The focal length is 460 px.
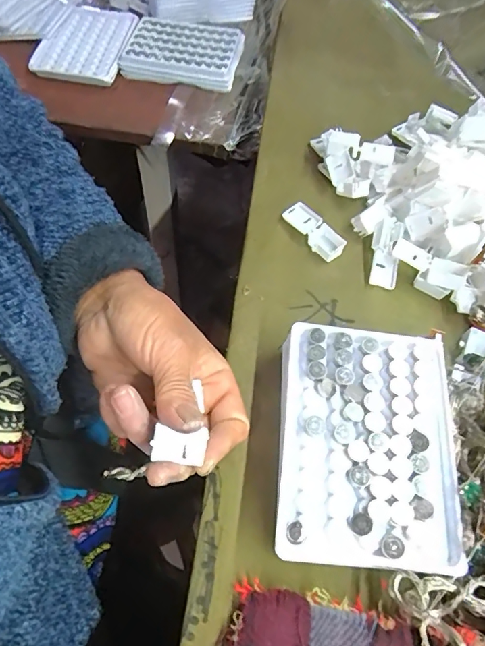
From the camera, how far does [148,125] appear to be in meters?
0.485

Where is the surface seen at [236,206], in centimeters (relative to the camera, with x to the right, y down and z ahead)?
(-1.7, -30.1, 117.8)

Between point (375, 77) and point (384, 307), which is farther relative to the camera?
point (375, 77)

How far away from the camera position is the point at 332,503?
24.0 cm

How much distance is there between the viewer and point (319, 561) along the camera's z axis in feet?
0.795

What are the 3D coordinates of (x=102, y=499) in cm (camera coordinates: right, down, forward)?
(-10.8, 13.6, 35.4)

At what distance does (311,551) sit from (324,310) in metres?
0.161

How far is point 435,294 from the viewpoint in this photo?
1.106 feet

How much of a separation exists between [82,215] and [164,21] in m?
0.376

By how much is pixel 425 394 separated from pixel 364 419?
41 mm

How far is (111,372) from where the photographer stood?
277 millimetres

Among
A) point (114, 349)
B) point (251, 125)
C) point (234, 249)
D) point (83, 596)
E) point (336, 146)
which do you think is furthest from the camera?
point (234, 249)

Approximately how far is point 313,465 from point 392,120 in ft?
1.287

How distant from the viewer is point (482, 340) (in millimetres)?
318

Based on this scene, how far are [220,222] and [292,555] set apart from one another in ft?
3.325

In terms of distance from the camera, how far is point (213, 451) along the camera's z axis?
9.42 inches

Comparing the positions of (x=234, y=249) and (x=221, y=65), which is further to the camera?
(x=234, y=249)

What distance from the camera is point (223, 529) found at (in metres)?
0.256

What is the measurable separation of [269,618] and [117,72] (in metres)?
0.540

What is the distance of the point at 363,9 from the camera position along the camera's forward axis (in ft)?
1.881

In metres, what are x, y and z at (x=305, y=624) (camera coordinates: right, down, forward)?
(0.031, 0.146, 0.221)

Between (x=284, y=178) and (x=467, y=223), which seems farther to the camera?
(x=284, y=178)

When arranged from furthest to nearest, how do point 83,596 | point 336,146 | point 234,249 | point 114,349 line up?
point 234,249, point 336,146, point 83,596, point 114,349
